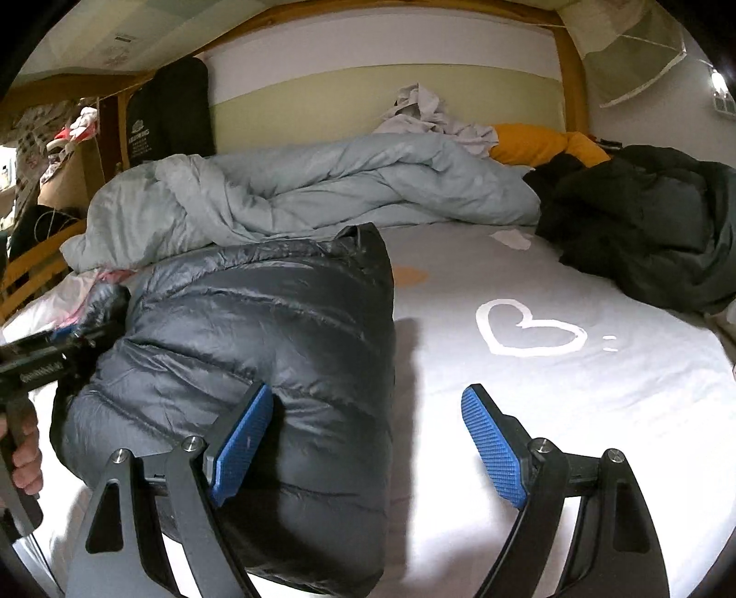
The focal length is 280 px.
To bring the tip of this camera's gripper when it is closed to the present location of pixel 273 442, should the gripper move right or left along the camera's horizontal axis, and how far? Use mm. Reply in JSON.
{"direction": "left", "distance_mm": 39}

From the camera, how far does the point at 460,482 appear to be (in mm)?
157

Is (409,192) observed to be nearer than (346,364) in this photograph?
No

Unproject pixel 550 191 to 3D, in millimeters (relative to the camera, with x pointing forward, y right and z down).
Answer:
(590, 489, -321)

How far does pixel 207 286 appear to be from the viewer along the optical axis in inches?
6.20

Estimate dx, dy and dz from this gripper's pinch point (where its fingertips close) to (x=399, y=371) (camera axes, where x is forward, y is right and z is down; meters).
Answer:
(0.133, 0.030, 0.020)

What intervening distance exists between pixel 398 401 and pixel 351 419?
116 millimetres

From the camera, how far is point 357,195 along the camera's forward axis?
655 mm

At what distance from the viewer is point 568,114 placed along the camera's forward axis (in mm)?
711

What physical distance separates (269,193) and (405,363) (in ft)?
2.097

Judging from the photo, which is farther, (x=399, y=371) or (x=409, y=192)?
(x=409, y=192)

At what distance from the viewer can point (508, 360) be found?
9.82 inches

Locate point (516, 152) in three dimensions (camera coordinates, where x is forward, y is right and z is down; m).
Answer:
(0.706, 0.477, -0.506)

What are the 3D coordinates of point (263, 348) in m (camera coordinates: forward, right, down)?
(0.130, -0.050, 0.018)

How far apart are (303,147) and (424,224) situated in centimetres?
39.5

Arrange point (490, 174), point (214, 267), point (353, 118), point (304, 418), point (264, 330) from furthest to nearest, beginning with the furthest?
1. point (353, 118)
2. point (490, 174)
3. point (214, 267)
4. point (264, 330)
5. point (304, 418)

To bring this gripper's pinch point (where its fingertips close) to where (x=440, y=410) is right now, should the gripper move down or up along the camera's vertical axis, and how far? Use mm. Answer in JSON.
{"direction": "down", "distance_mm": 44}

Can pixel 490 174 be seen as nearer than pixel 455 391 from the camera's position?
No

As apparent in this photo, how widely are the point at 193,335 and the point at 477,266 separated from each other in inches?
16.91

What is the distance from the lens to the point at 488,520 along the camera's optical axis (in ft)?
0.418

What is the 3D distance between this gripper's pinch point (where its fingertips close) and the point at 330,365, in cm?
2.2

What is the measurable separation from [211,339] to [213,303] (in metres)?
0.024

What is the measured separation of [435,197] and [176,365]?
0.639 m

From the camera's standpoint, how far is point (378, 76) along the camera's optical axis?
76.6 cm

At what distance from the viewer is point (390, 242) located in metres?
0.580

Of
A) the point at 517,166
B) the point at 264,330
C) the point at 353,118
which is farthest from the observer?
the point at 353,118

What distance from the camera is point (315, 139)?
2.976ft
